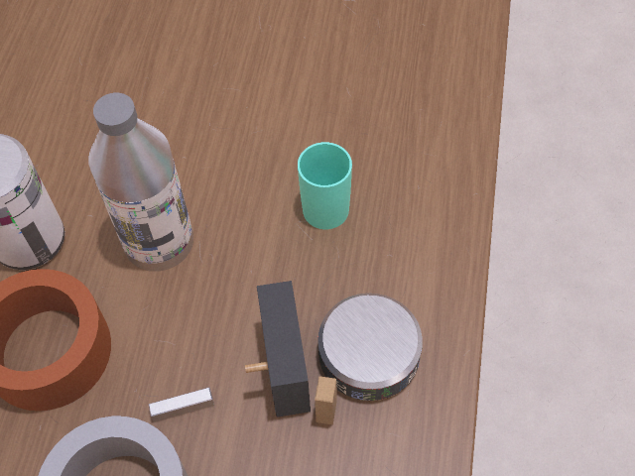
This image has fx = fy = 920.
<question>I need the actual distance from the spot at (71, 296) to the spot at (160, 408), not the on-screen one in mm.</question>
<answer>Roughly 118 mm</answer>
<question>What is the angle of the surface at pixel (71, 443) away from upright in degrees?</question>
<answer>Roughly 90 degrees</answer>
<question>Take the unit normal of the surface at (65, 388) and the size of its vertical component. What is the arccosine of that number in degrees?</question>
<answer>Roughly 90 degrees</answer>
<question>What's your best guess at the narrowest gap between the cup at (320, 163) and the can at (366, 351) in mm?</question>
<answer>Roughly 84 mm</answer>
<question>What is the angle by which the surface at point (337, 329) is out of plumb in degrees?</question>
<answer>Roughly 90 degrees</answer>
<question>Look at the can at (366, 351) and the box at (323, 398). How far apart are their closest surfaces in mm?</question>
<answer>Roughly 8 mm</answer>
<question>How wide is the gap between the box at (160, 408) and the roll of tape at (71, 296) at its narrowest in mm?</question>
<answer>Roughly 54 mm</answer>
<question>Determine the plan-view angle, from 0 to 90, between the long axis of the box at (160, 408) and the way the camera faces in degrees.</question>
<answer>Roughly 76 degrees</answer>
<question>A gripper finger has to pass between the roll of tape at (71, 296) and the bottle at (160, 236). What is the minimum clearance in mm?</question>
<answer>Roughly 52 mm</answer>
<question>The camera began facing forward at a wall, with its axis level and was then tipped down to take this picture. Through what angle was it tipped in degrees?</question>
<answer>Roughly 60 degrees</answer>
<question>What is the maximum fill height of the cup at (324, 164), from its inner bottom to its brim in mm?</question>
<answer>Roughly 67 mm</answer>
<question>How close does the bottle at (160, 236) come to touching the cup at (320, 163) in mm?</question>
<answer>Roughly 100 mm</answer>
